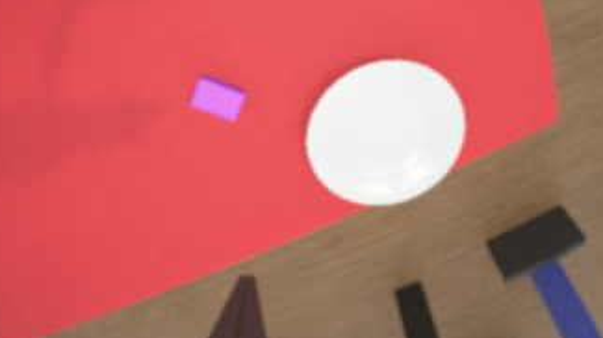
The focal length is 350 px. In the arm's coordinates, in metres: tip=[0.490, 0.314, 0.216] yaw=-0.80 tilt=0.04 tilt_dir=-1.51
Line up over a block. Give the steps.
Block: at (218, 97)
Going straight down, the gripper lands at: (270, 74)
Error right in the picture ≈ -0.049 m
Error up in the picture ≈ -0.014 m
Picture right, in the arm's axes = (cos(yaw), sin(yaw)) = (cos(-0.80), sin(-0.80)) = (0.697, -0.717)
Picture up, in the arm's axes = (-sin(yaw), cos(yaw)) = (0.717, 0.697)
Move = error right · picture right + error up · picture up = -0.049 · (0.697, -0.717) + (-0.014) · (0.717, 0.697) = (-0.044, 0.025) m
Target = tip + move = (0.490, 0.314) + (-0.044, 0.025) = (0.446, 0.339) m
Length of the move = √((-0.044)² + 0.025²) = 0.051 m
Lined up before the move (within 0.02 m)? 0.051 ≥ 0.02, so no
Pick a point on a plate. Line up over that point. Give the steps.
Plate: at (384, 132)
Going straight down, the gripper lands at: (270, 74)
Error right in the picture ≈ 0.115 m
Error up in the picture ≈ -0.062 m
Picture right, in the arm's axes = (cos(yaw), sin(yaw)) = (cos(-0.80), sin(-0.80)) = (0.697, -0.717)
Picture up, in the arm's axes = (-sin(yaw), cos(yaw)) = (0.717, 0.697)
Move = error right · picture right + error up · picture up = 0.115 · (0.697, -0.717) + (-0.062) · (0.717, 0.697) = (0.036, -0.126) m
Target = tip + move = (0.490, 0.314) + (0.036, -0.126) = (0.526, 0.188) m
Length of the move = √(0.036² + (-0.126)²) = 0.131 m
Lined up before the move (within 0.02 m)? 0.131 ≥ 0.02, so no
